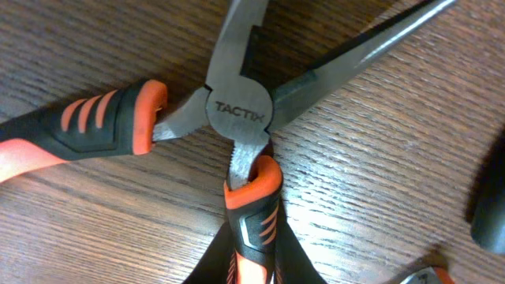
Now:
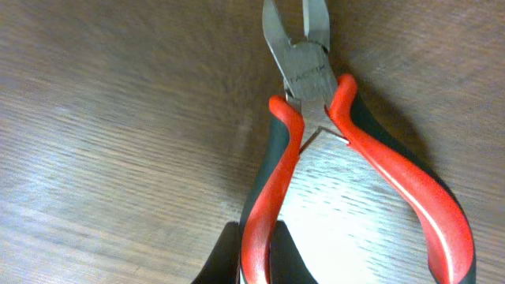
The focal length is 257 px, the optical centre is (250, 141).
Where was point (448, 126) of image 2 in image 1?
out of view
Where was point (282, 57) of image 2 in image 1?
moved
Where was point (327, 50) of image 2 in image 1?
moved
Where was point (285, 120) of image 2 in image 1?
moved
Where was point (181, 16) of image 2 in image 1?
out of view
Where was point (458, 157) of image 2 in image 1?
out of view
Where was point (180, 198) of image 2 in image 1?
[351, 133]
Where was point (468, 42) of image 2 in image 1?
out of view
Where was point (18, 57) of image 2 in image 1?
out of view
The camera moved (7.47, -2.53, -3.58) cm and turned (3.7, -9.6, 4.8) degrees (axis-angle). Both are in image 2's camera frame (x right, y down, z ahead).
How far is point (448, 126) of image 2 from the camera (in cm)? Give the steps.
Match in image 1: out of view, so can't triangulate
Depth by eye ≈ 8.7 cm
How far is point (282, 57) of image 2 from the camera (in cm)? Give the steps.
Match in image 1: it moved, so can't triangulate
Depth by eye ≈ 7.6 cm
